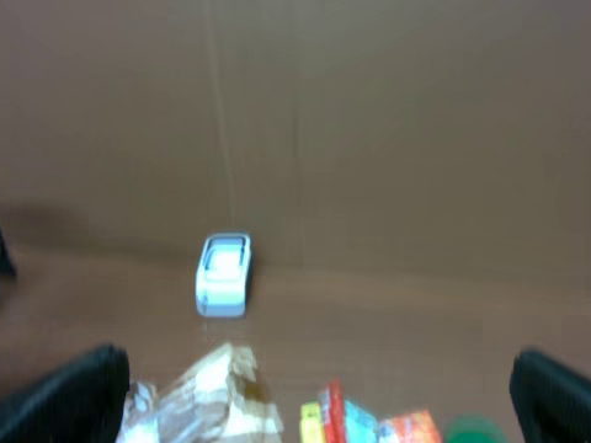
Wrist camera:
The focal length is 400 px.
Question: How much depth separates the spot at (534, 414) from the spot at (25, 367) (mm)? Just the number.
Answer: 582

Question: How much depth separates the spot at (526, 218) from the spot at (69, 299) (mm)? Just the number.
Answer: 133

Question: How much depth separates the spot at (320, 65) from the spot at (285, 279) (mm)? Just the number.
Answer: 167

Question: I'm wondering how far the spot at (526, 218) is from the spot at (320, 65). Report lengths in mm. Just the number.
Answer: 445

